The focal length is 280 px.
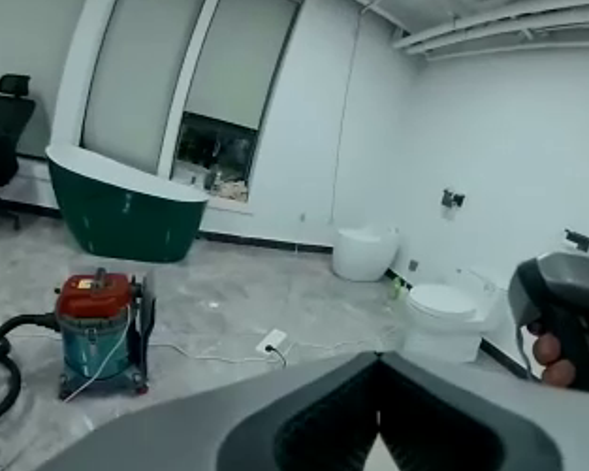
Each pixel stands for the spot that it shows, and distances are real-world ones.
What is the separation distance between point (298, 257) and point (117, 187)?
5.811ft

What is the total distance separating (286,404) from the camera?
3.16 inches

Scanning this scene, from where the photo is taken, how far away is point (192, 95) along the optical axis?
8.406 feet

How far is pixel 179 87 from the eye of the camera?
2382 millimetres

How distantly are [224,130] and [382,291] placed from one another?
2.193 meters

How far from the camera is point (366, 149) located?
2.998m

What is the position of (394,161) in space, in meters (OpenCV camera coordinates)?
(1.100, -0.846, 3.003)

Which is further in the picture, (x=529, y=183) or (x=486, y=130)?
(x=486, y=130)

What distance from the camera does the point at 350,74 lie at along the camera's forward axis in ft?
8.806

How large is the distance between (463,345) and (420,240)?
117.8 cm

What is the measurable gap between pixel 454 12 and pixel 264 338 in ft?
10.748

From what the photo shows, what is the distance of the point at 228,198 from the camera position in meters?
2.847

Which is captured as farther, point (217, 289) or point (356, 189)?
point (356, 189)

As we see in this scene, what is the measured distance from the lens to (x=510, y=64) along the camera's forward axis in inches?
67.68

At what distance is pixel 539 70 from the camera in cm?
148.1

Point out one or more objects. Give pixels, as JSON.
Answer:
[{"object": "vacuum cleaner", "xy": [98, 328]}]

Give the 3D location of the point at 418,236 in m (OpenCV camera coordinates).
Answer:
(1.184, 0.018, 2.563)

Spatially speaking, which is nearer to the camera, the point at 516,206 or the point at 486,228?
the point at 516,206
